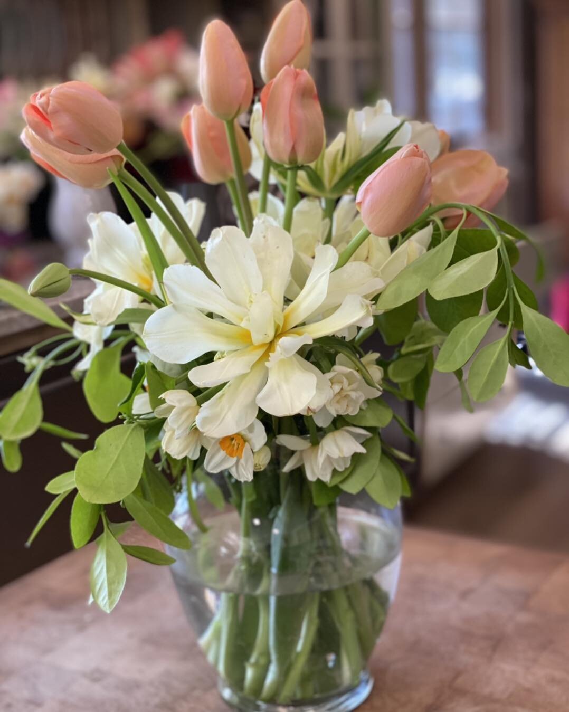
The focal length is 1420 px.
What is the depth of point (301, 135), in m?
0.840
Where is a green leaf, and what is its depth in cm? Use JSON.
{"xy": [418, 275], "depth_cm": 82.9}
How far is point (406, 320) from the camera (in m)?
0.911
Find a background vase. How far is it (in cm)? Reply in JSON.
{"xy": [75, 216], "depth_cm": 216.0}
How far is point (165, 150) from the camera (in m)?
2.896
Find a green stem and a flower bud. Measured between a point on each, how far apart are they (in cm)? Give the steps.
Green stem: pixel (167, 203), depth ≈ 87.4 cm
Flower bud: pixel (73, 161), depth ≈ 84.3 cm
Gap across the image ≈ 5.7 cm
Depth gap = 87.4 − 84.3 = 3.1 cm
Straight-line distance = √(gap across the image² + depth gap²) = √(5.7² + 3.1²) = 6.5 cm
